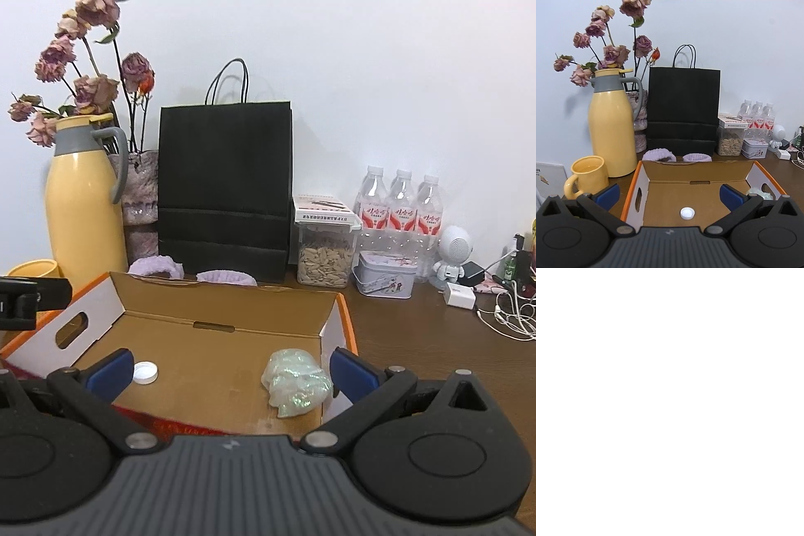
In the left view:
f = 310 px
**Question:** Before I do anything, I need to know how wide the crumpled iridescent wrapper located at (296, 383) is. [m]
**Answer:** approx. 0.056 metres

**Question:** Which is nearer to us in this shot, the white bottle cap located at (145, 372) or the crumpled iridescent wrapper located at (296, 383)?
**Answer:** the crumpled iridescent wrapper

